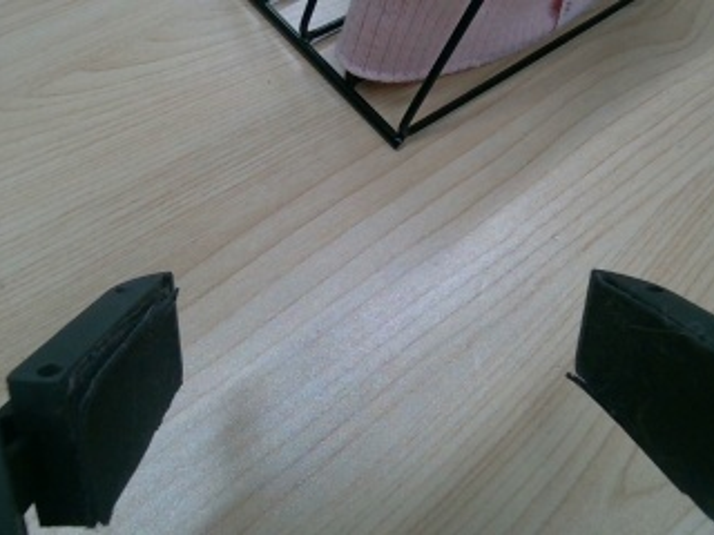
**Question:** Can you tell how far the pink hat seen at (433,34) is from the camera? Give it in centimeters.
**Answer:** 16.8 cm

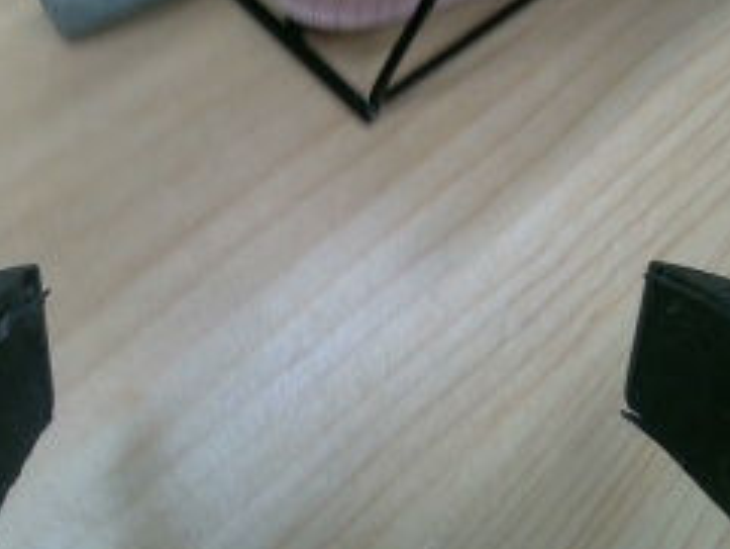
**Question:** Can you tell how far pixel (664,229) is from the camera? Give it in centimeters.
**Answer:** 16.7 cm

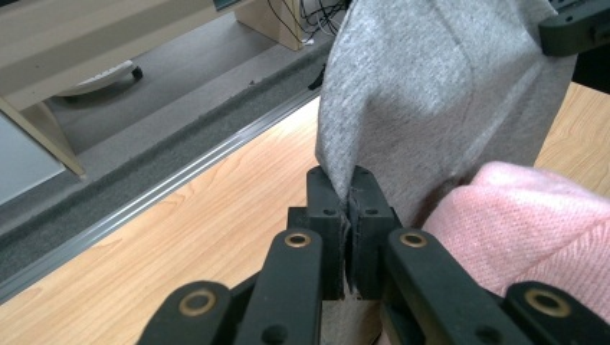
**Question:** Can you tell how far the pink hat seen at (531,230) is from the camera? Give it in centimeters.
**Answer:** 11.4 cm

